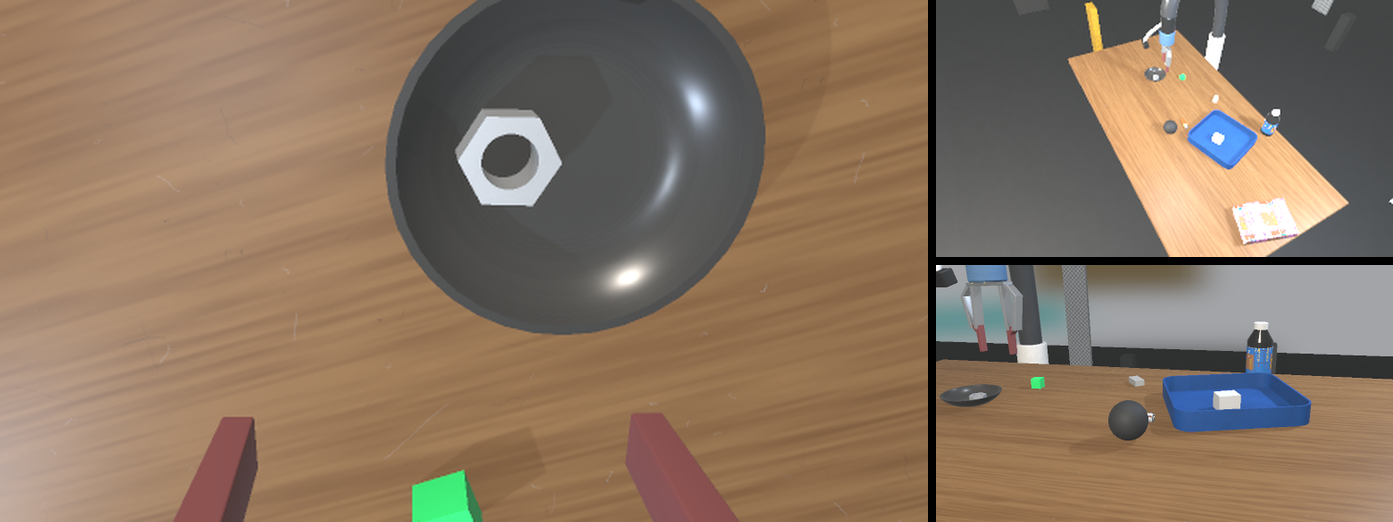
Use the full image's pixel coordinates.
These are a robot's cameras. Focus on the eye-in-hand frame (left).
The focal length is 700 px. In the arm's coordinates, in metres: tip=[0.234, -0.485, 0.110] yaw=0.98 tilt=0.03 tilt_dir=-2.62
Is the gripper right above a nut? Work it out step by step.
Nut: pixel (521, 182)
Going straight down, the gripper lands at: (431, 266)
Gap right in the image ≈ 0.025 m
Gap up in the image ≈ 0.033 m
Image right, in the arm's axes = (cos(yaw), sin(yaw)) = (cos(0.98), sin(0.98)) = (0.557, 0.830)
Image up, in the arm's axes = (-sin(yaw), cos(yaw)) = (-0.830, 0.557)
Move = gap right * image right + gap up * image up = 0.025 * (0.557, 0.830) + 0.033 * (-0.830, 0.557) = (-0.013, 0.039) m
Target = tip + move = (0.234, -0.485) + (-0.013, 0.039) = (0.221, -0.446) m
Distance to move = sqrt((-0.013)^2 + 0.039^2) = 0.041 m
Lined up (within 0.02 m)? 0.041 >= 0.02, so no
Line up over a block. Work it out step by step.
Block: pixel (447, 521)
Going straight down, the gripper lands at: (431, 266)
Gap right in the image ≈ 0.006 m
Gap up in the image ≈ -0.084 m
Image right, in the arm's axes = (cos(yaw), sin(yaw)) = (cos(0.98), sin(0.98)) = (0.557, 0.830)
Image up, in the arm's axes = (-sin(yaw), cos(yaw)) = (-0.830, 0.557)
Move = gap right * image right + gap up * image up = 0.006 * (0.557, 0.830) + (-0.084) * (-0.830, 0.557) = (0.073, -0.042) m
Target = tip + move = (0.234, -0.485) + (0.073, -0.042) = (0.307, -0.527) m
Distance to move = sqrt(0.073^2 + (-0.042)^2) = 0.084 m
Lined up to begin with (within 0.02 m)? 0.084 >= 0.02, so no
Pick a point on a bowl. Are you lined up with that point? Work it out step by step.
Bowl: pixel (616, 131)
Going straight down, the gripper lands at: (431, 266)
Gap right in the image ≈ 0.055 m
Gap up in the image ≈ 0.045 m
Image right, in the arm's axes = (cos(yaw), sin(yaw)) = (cos(0.98), sin(0.98)) = (0.557, 0.830)
Image up, in the arm's axes = (-sin(yaw), cos(yaw)) = (-0.830, 0.557)
Move = gap right * image right + gap up * image up = 0.055 * (0.557, 0.830) + 0.045 * (-0.830, 0.557) = (-0.007, 0.071) m
Target = tip + move = (0.234, -0.485) + (-0.007, 0.071) = (0.227, -0.414) m
Distance to move = sqrt((-0.007)^2 + 0.071^2) = 0.071 m
Lined up (within 0.02 m)? 0.071 >= 0.02, so no
